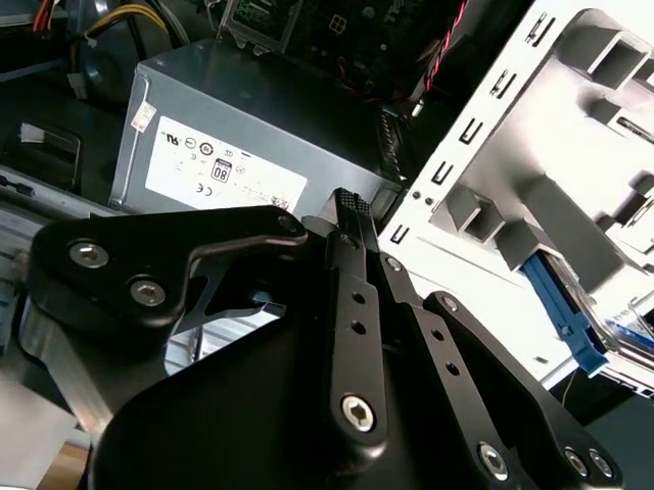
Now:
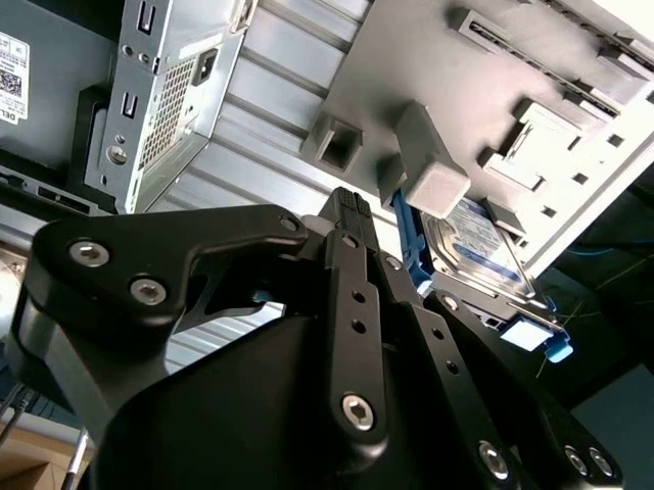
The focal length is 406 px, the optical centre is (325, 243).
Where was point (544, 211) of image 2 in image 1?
[645, 268]
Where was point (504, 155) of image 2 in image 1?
[623, 224]
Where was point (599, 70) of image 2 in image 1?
out of view
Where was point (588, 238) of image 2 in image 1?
hidden
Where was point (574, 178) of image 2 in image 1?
out of view
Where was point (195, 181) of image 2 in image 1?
hidden
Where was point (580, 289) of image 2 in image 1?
hidden
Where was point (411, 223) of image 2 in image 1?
[558, 294]
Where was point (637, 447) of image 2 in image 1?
out of view
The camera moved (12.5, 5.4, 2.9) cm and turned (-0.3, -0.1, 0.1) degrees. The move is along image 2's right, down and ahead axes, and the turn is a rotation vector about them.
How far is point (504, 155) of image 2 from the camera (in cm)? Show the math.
Match in image 1: (623, 224)
Lens distortion: small
With the camera's turn undone = (623, 224) rotated by (0.3, 0.1, -0.1) degrees = (624, 221)
Disparity in x = 624 - 504 = 120 px
Pixels from centre = 624 - 325 = 299 px
Depth = (focal length × move right - pixels from centre × move ahead) / disparity = (406 × 12.5 - 299 × 2.9) / 120 = (5075 - 867.1) / 120 = 4207.9 / 120 = 35.1 cm
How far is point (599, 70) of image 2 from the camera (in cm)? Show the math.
Match in image 1: out of view, so can't triangulate
Depth ≈ 31.1 cm
